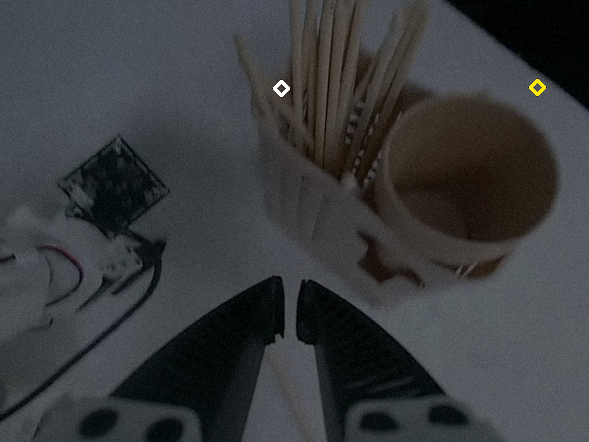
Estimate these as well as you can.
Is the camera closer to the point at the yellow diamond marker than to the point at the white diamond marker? no
